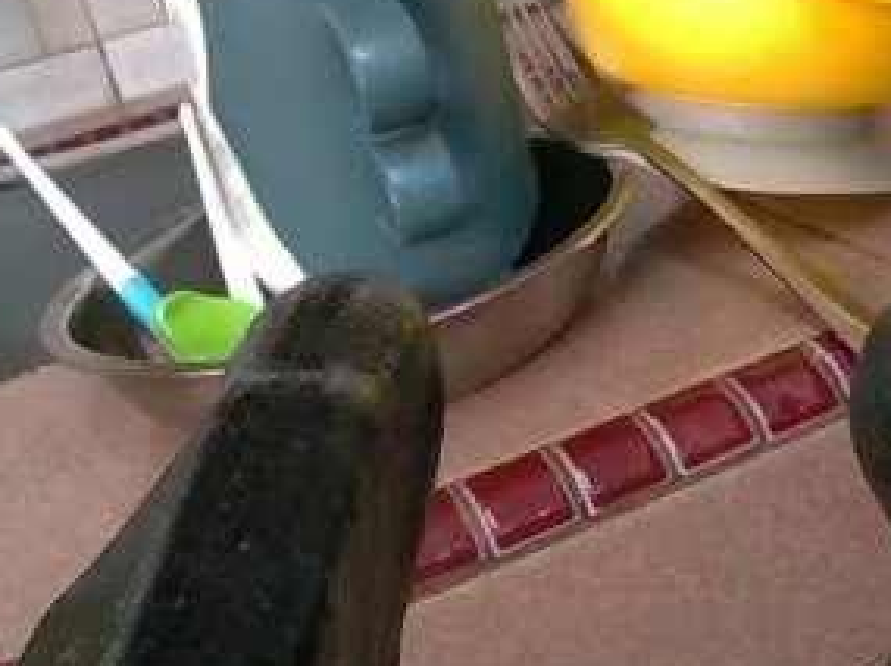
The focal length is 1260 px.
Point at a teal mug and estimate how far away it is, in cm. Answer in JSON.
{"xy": [367, 104], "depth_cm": 25.5}
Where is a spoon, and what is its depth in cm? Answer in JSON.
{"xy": [198, 329], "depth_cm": 29.9}
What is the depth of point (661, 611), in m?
0.250
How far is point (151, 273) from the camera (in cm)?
33.3
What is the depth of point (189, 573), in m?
0.065
